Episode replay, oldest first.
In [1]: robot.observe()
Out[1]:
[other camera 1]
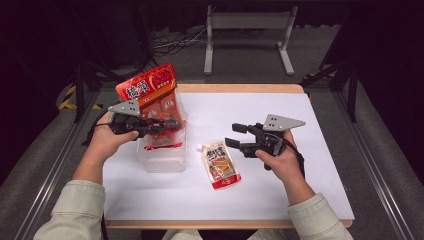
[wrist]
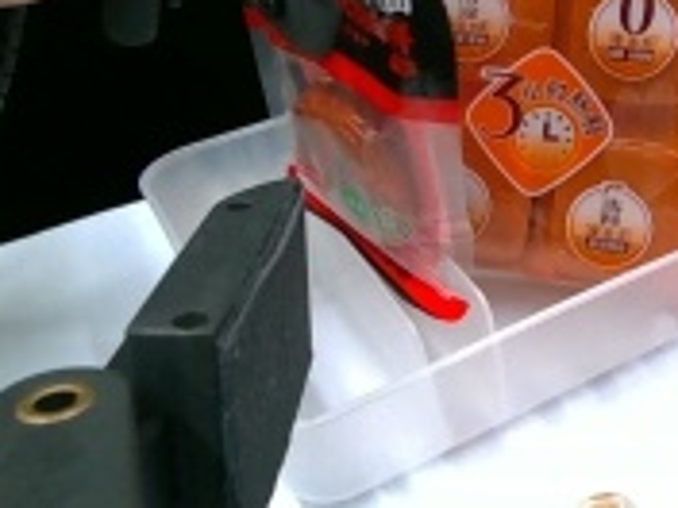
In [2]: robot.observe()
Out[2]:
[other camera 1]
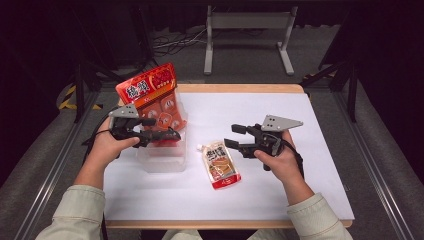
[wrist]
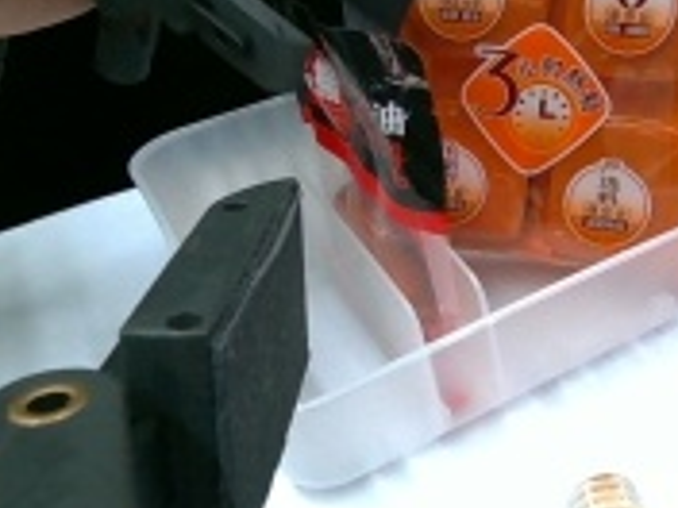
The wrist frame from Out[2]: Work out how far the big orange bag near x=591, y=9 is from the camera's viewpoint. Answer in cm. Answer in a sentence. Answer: Looking through the camera, the big orange bag near x=591, y=9 is about 31.1 cm away.
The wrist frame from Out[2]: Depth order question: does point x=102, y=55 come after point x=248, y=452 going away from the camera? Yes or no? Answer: yes
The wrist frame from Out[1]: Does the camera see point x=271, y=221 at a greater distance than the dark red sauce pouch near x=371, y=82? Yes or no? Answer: no
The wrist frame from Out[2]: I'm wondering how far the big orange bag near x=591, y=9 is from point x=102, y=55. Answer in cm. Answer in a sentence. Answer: The big orange bag near x=591, y=9 lies at a distance from point x=102, y=55 of about 21.4 cm.
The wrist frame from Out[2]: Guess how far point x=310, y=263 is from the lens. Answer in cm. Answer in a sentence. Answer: Point x=310, y=263 sits 41.0 cm from the camera.
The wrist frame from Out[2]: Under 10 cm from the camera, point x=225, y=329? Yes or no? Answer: yes
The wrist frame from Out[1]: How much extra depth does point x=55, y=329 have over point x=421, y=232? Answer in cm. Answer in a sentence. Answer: Behind point x=421, y=232, at a greater camera distance, sits point x=55, y=329, by 15.6 cm.
